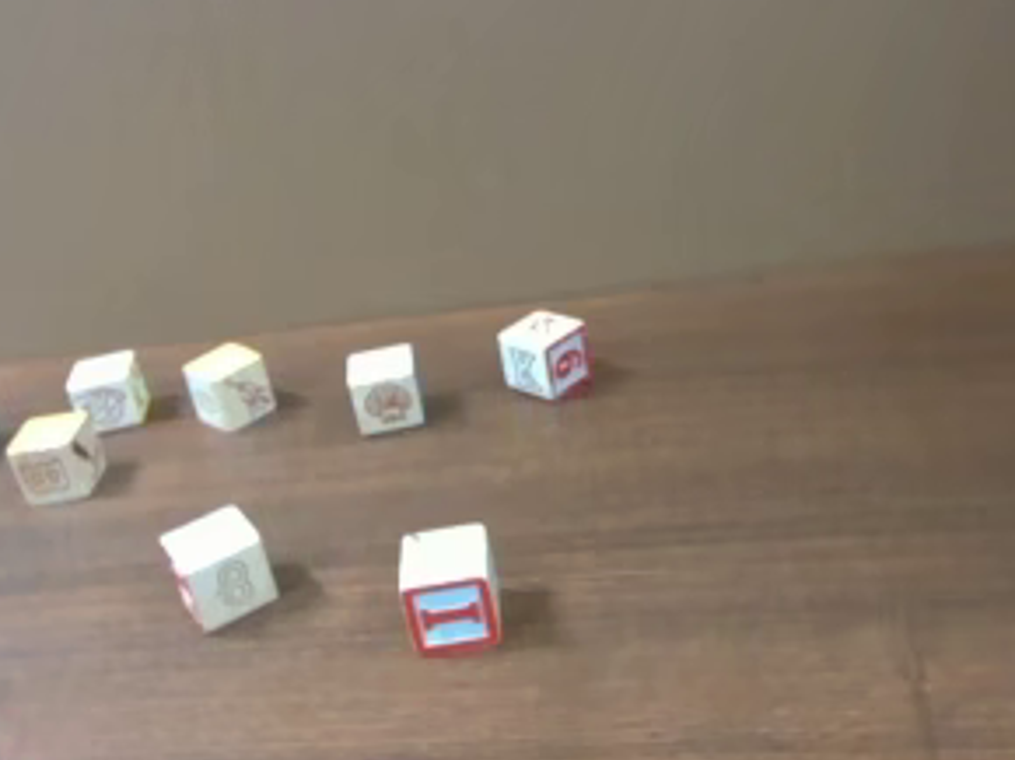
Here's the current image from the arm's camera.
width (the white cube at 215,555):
3.0 centimetres
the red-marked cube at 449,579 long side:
4.2 centimetres
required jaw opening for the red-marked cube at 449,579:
3.0 centimetres
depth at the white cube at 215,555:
40.9 centimetres
